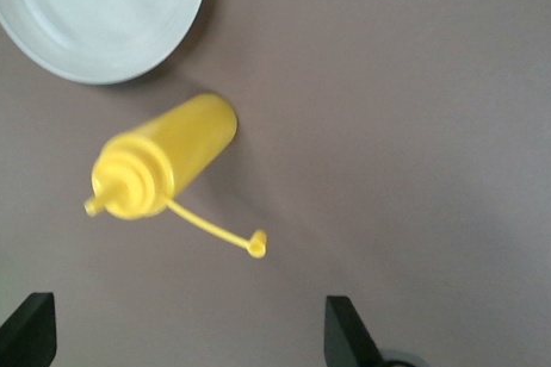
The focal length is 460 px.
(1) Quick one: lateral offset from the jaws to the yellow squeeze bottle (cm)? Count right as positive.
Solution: -3.1
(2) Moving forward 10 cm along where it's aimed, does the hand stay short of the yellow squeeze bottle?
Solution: no
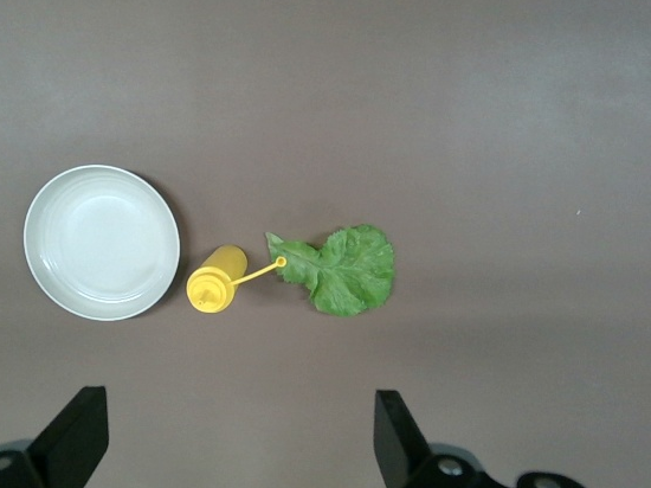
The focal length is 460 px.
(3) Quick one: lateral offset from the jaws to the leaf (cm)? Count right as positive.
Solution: +10.4
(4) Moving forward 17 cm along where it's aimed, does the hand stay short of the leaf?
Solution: yes
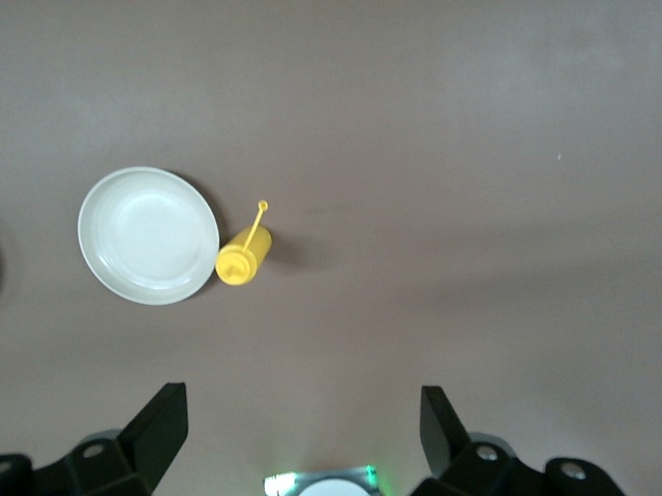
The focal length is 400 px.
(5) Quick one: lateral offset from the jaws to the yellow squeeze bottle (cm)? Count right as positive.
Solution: -9.0
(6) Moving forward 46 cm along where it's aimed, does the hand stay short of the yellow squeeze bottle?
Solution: no
